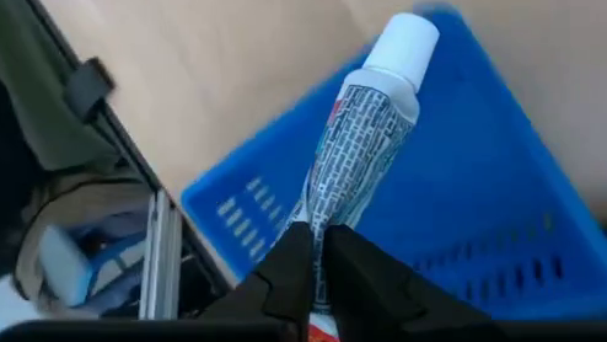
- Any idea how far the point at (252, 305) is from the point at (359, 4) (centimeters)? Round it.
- Roughly 16 centimeters in a straight line.
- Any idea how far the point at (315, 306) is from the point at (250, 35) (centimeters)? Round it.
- Roughly 16 centimeters in a straight line.
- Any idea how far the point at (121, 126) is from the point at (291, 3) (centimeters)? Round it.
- Roughly 17 centimeters in a straight line.
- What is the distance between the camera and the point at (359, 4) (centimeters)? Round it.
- 19 centimeters from the camera.
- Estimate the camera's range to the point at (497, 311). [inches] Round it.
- Looks like 7 inches.
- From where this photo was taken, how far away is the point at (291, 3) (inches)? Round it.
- Its depth is about 8 inches.
